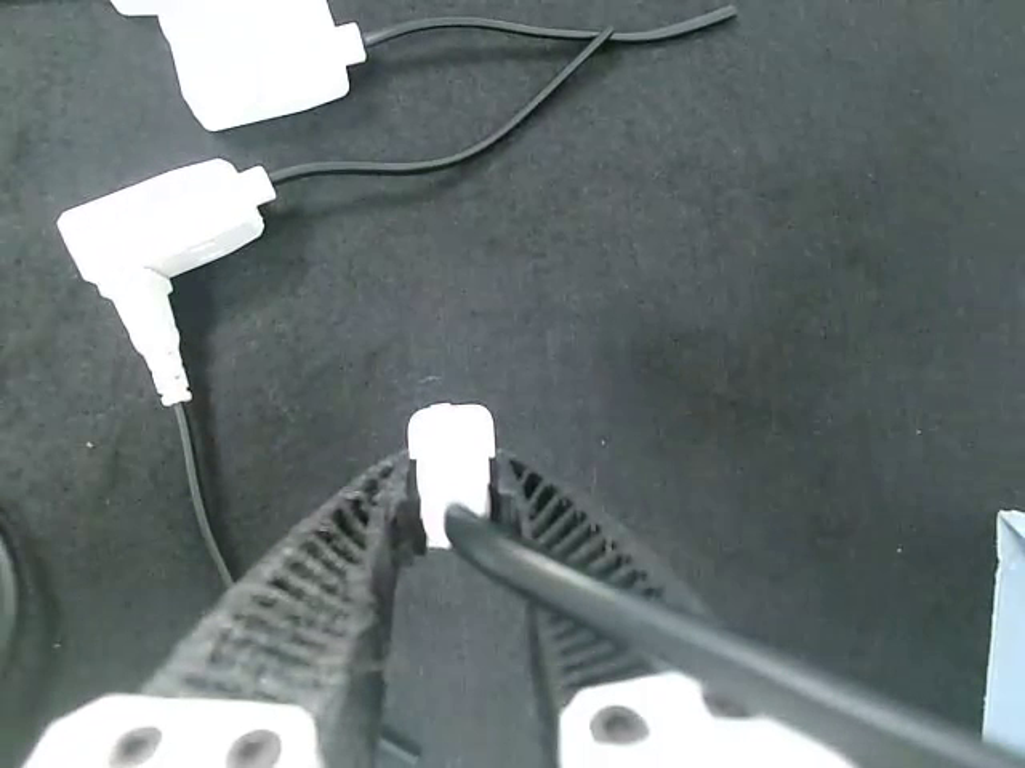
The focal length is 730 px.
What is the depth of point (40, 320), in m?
0.22
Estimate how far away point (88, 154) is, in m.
0.23
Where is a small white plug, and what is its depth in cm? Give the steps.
Position in the image: (450, 436)
Endpoints: (417, 476), (489, 476)
Apparent size = 489 - 417 = 72 px
Real size: about 1.2 cm
Distance = focal length * real size / apparent size = 730 * 1.2 / 72 = 12.2 cm
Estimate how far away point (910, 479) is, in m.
0.23
